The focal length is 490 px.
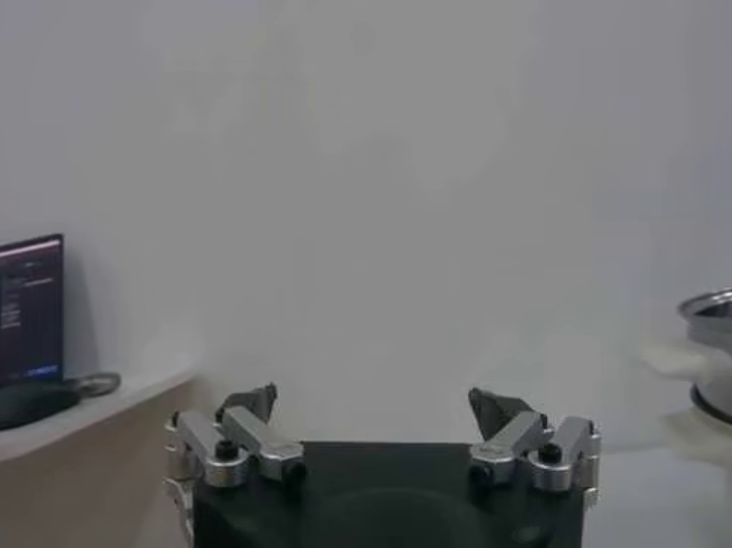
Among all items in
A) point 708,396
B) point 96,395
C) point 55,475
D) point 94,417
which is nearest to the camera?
point 708,396

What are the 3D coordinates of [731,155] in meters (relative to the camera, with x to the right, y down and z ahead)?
(0.471, -0.152, 0.643)

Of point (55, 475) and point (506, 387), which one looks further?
point (55, 475)

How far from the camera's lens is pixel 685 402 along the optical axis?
658 millimetres

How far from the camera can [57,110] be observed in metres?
0.842

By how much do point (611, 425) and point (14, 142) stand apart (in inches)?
42.26

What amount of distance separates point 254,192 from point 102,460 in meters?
0.520

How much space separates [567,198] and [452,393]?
316mm

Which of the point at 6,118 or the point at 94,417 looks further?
the point at 6,118

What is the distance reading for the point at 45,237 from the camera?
0.826 m

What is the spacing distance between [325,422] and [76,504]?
1.546ft

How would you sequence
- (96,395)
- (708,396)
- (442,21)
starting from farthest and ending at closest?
(442,21), (96,395), (708,396)

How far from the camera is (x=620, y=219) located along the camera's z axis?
66.9 cm

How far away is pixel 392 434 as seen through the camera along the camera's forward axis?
0.725m

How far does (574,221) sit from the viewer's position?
0.680 meters

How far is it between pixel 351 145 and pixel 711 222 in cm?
49.7

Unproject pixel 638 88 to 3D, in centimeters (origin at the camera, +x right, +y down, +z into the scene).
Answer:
(36.6, -24.8, 66.8)

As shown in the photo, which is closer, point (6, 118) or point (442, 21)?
point (442, 21)

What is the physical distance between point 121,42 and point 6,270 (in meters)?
0.437

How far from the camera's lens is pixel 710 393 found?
0.348 meters

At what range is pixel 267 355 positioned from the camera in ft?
2.503

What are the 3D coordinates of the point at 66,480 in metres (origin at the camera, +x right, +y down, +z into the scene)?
(-0.516, 0.355, 0.820)

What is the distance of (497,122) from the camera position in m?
0.702
